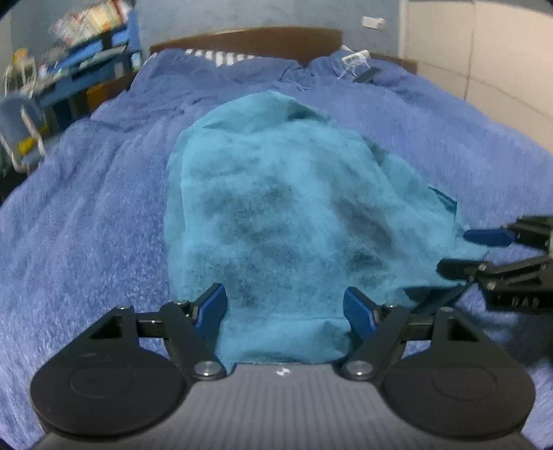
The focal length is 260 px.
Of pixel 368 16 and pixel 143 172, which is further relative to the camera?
pixel 368 16

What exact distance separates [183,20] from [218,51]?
41.2 centimetres

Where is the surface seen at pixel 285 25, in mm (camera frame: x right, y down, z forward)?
(32, -1493, 1452)

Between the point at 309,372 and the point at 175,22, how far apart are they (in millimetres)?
2144

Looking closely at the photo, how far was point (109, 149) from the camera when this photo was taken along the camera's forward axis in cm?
61.4

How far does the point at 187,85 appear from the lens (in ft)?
3.698

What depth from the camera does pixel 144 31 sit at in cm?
129.6

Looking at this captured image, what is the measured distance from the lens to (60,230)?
1.106 ft

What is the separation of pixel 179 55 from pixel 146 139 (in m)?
1.012

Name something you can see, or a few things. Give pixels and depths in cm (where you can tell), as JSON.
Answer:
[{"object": "teal garment", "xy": [277, 208]}, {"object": "brown headboard", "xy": [249, 38], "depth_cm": 144.9}, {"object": "dark phone", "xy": [368, 74], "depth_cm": 108.7}, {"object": "white charger", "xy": [353, 59], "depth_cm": 121.4}, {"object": "blue blanket", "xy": [86, 225], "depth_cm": 34.1}]

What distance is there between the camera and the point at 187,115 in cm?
78.1

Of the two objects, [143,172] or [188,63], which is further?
[188,63]

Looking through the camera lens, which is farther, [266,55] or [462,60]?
[266,55]

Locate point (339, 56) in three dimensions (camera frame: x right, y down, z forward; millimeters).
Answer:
(367, -1074, 1313)

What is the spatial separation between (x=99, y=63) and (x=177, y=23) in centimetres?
67.8

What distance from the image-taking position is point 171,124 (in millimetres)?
726

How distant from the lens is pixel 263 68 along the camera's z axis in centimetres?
135.2

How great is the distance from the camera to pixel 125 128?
700 millimetres
